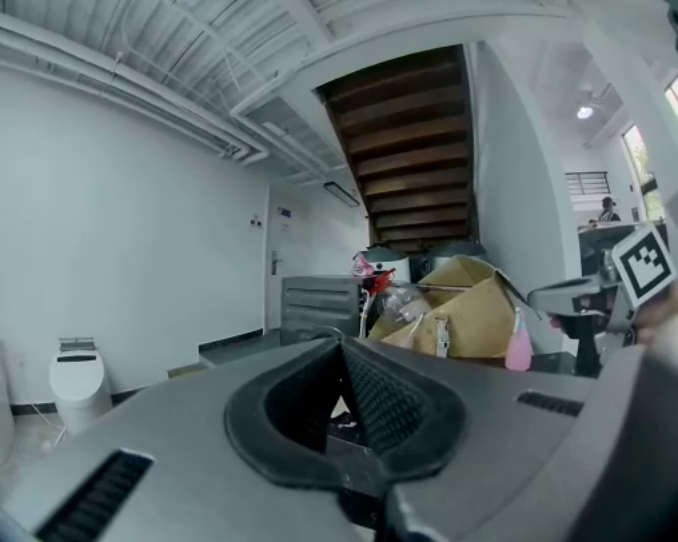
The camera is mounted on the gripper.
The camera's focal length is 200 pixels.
Report the depth value at point (417, 301).
1: 0.58 m
2: 1.00 m
2
What is the distance between the camera and point (362, 82)?
1: 1.22 m
2: 0.67 m
3: 0.37 m
1
please estimate depth for point (446, 295)
1: 0.13 m
2: 1.11 m
3: 0.27 m
4: 0.55 m
2
